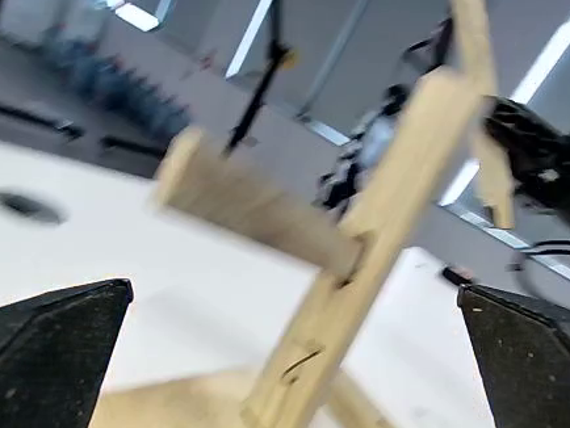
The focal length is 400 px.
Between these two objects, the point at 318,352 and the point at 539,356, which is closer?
the point at 539,356

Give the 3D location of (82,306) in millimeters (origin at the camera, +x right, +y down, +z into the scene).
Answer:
(-40, 18, 79)

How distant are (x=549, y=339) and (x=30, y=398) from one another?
0.085 metres

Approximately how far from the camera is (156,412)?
188mm

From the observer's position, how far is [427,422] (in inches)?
14.44

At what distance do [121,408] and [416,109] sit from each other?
0.225m

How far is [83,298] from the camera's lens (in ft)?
0.263

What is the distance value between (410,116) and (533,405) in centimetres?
20.3

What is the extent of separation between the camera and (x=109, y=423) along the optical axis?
0.171m

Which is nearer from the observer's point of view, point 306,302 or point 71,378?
point 71,378

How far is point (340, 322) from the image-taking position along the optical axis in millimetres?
219

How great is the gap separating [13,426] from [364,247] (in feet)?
0.616

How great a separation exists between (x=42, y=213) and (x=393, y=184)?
308mm

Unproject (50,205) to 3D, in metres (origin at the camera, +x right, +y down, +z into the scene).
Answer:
(-0.218, -0.006, 0.387)

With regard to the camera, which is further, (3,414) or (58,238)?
(58,238)

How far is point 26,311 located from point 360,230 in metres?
0.189

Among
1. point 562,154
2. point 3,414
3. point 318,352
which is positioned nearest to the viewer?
point 3,414

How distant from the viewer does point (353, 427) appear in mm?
288

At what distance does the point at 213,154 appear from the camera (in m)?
0.128

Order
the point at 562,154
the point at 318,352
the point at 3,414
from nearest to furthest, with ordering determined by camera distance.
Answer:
the point at 3,414
the point at 318,352
the point at 562,154

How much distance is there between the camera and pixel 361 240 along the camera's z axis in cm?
23.0

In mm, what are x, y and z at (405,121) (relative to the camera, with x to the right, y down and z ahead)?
(72, -55, 243)

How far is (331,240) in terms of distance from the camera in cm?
19.3
